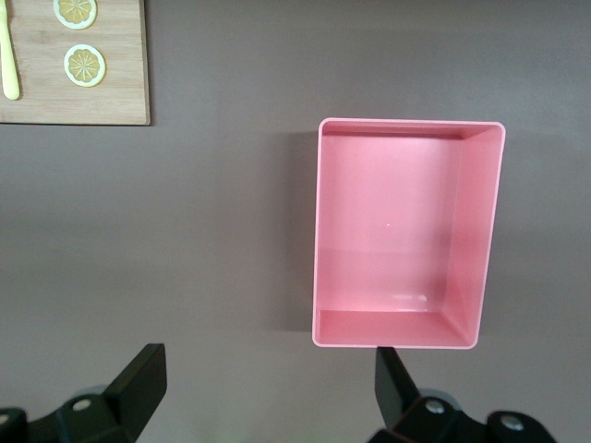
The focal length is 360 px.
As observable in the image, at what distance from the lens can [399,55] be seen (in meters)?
0.532

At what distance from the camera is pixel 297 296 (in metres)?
0.609

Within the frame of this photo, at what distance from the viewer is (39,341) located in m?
0.627

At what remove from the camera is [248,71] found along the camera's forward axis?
0.538m

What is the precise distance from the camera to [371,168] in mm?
565

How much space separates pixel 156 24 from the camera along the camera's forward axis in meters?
0.525

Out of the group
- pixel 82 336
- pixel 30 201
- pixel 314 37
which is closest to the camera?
pixel 314 37

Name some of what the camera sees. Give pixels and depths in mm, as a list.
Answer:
- empty bin (476, 232): 513 mm

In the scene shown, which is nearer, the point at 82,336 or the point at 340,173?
the point at 340,173

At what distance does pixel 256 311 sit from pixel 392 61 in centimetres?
45.6

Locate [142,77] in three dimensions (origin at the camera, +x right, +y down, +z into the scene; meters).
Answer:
(-0.231, -0.216, 0.528)

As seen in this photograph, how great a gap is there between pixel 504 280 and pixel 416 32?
1.389ft

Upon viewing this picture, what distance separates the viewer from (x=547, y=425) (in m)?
0.655

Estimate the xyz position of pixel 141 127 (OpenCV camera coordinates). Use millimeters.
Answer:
(-244, -149, 555)

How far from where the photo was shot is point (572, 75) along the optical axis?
535 mm

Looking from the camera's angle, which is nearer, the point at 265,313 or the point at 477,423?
the point at 477,423

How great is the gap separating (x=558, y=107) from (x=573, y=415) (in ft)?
1.811

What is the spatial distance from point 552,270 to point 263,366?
0.523 metres
